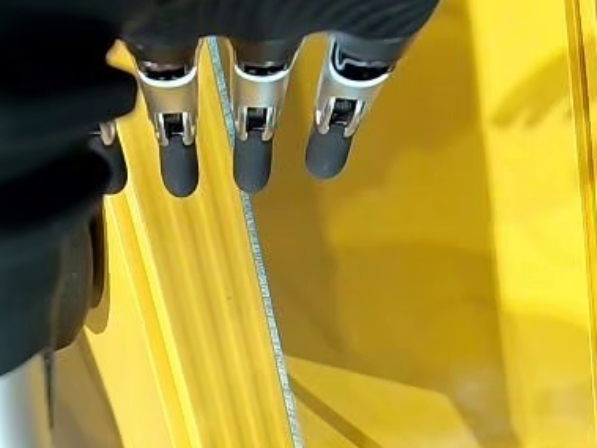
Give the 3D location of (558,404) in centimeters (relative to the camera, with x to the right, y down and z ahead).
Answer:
(20.5, 14.5, 42.2)

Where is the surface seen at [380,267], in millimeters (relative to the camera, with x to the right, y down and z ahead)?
(85, 47, 544)

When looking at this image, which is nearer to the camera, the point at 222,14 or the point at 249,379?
the point at 222,14

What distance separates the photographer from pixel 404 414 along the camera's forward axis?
1.876ft

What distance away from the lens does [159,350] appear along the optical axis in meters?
0.164

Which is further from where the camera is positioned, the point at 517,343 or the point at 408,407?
the point at 408,407

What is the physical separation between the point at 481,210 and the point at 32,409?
41.4 centimetres

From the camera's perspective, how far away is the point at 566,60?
0.362 meters

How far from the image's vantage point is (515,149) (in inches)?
15.85

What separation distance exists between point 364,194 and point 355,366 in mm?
225

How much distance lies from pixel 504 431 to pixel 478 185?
0.738 feet

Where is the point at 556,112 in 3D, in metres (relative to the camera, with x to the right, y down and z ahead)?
(0.170, -0.073, 0.375)

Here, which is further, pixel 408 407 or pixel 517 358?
pixel 408 407

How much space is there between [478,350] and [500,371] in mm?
24

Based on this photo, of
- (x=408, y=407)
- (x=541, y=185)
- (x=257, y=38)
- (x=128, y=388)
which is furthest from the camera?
(x=408, y=407)

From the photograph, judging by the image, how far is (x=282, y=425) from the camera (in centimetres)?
18.0

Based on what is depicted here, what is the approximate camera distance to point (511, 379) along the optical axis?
0.452m

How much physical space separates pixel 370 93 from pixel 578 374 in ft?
1.191

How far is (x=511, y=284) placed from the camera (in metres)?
0.429

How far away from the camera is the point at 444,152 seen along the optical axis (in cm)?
45.1

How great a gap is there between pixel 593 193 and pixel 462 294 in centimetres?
13.9

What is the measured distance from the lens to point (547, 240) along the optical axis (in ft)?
1.311

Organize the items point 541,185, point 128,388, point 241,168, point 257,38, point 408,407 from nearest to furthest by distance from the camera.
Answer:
1. point 257,38
2. point 241,168
3. point 128,388
4. point 541,185
5. point 408,407
